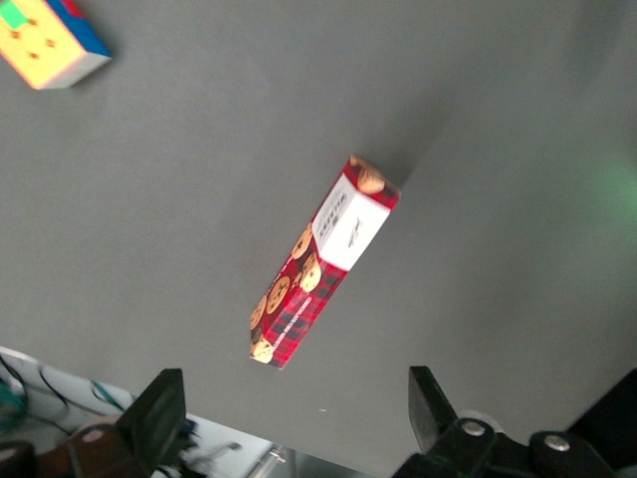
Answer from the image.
What is the distance between the camera and the red cookie box at 320,264? Use cm. Roughly is fine. Answer in JSON.
Answer:
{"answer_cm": 39}
What is the true 3D distance from the red cookie box at 320,264 to the surface at 287,404? Use cm. Roughly is fine. Answer in JSON.
Answer:
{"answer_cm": 30}
Please tell me the depth of the surface at 287,404 as seen from the camera. Use cm. Roughly is fine. Answer in JSON.
Answer:
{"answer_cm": 58}
closest to cam between the surface at 347,28 and the surface at 182,303? Answer in JSON.
Answer:
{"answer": "surface at 347,28"}
